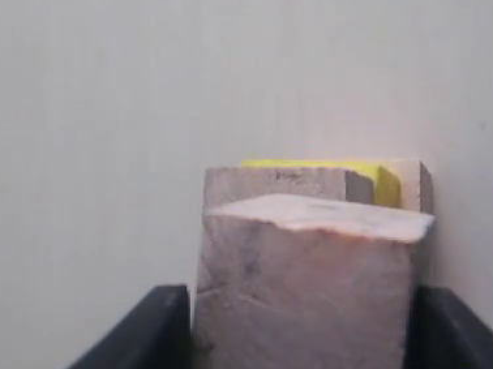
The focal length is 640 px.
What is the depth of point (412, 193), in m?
0.303
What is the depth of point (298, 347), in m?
0.111
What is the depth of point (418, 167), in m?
0.305
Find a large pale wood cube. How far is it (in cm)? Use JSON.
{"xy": [308, 278], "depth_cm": 11.0}
